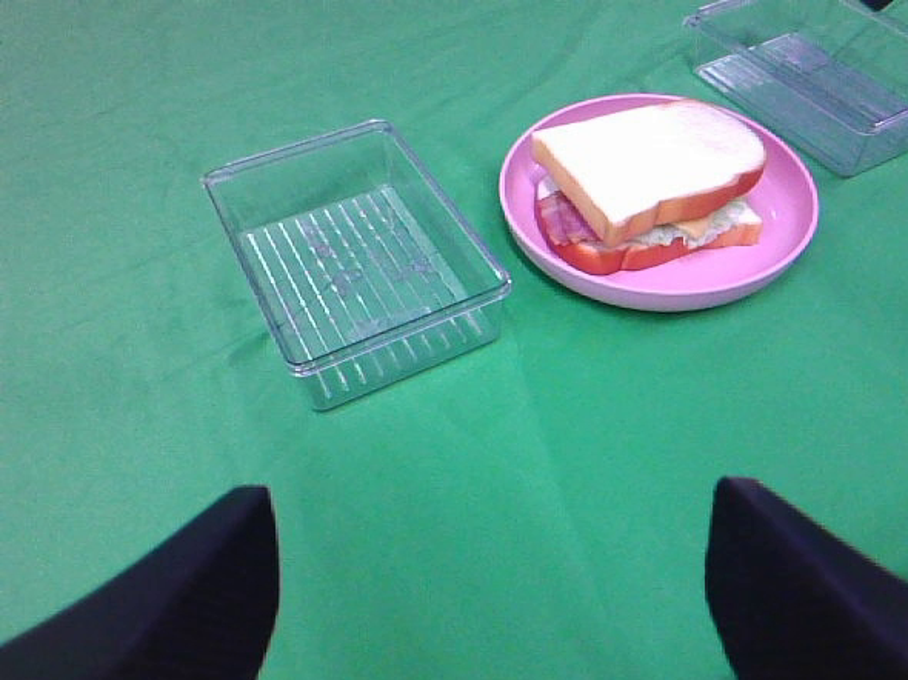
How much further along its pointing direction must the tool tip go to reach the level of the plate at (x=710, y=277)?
around 37.1 cm

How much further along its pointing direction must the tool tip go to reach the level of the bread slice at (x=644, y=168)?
around 39.2 cm

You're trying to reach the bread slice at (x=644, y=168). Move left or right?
right

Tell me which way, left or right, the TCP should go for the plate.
right

